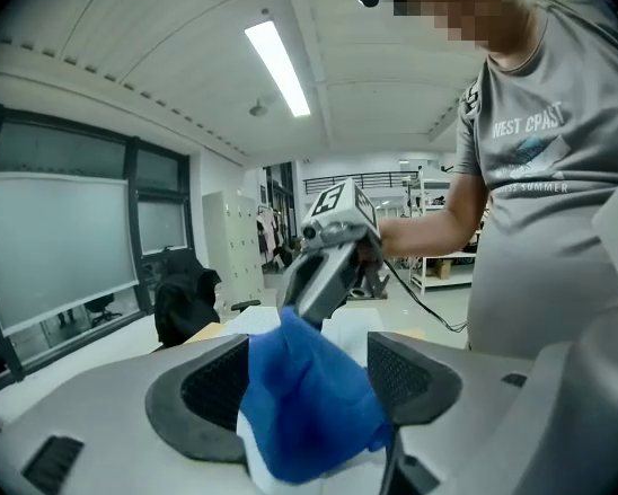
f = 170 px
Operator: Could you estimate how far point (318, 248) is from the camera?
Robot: Roughly 204 millimeters.
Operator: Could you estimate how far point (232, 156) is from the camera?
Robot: Roughly 2992 millimeters.
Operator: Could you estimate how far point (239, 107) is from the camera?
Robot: Roughly 1878 millimeters.
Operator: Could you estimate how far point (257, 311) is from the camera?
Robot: Roughly 365 millimeters.
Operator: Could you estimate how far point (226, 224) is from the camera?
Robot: Roughly 2277 millimeters.
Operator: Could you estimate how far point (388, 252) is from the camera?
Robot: Roughly 264 millimeters.
